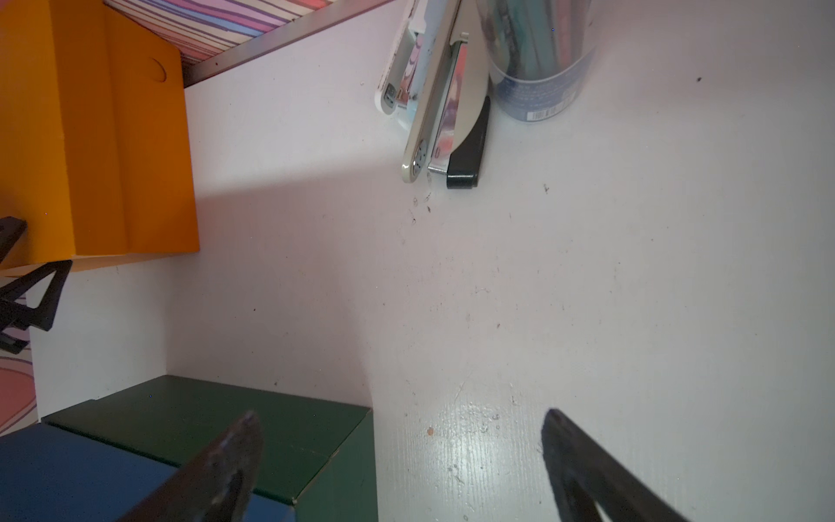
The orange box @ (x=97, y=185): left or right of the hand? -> left
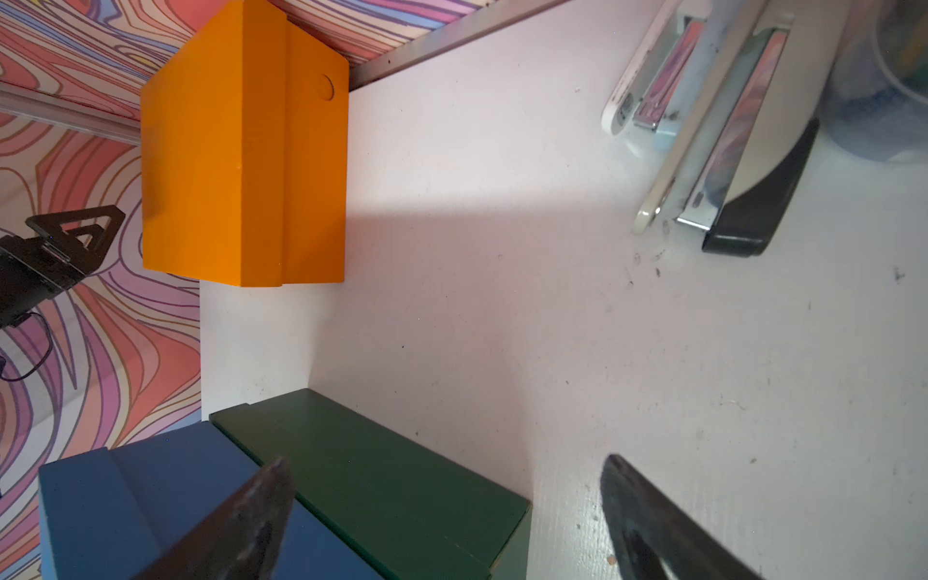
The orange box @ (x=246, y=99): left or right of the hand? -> left
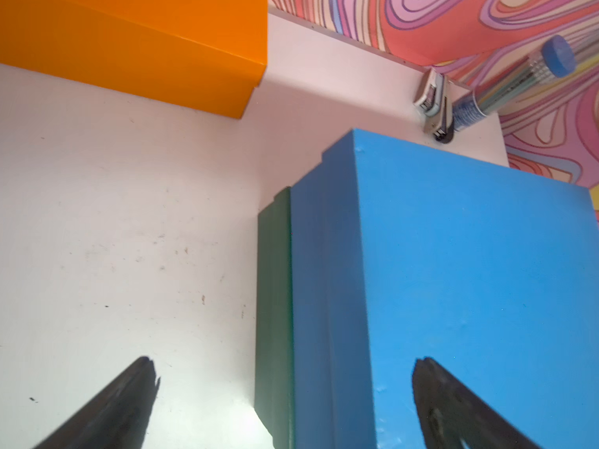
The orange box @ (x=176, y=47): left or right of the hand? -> left
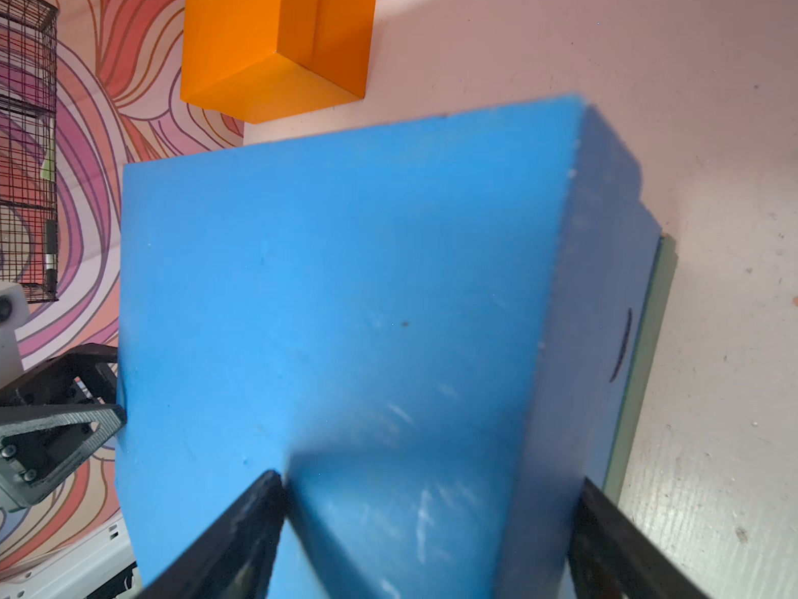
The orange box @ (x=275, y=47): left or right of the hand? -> left
